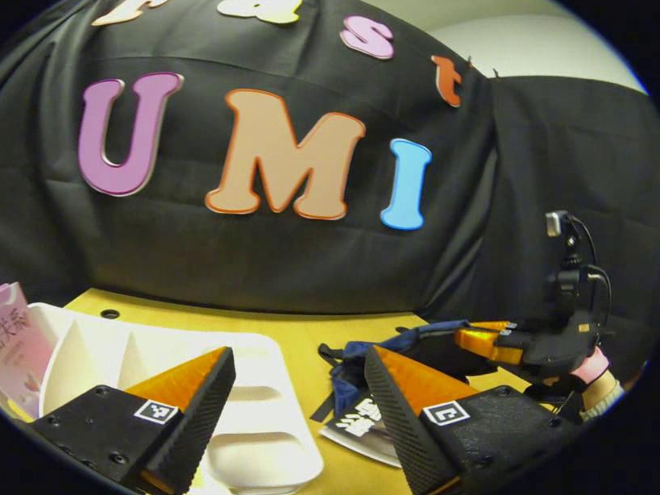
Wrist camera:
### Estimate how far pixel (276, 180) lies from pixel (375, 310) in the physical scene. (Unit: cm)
58.9

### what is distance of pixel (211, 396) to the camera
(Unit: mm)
89

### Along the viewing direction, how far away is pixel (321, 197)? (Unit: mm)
602

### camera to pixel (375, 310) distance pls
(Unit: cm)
85.3

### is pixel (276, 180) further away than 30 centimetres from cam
Yes

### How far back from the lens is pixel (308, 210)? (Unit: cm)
60.1

